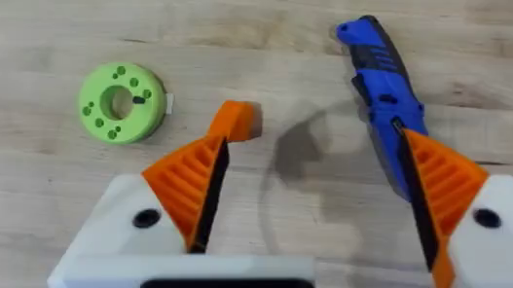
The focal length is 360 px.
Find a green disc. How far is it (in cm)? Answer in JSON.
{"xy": [116, 78], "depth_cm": 38.4}
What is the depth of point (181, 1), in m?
0.401
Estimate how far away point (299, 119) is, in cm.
39.1
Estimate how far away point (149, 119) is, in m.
0.378
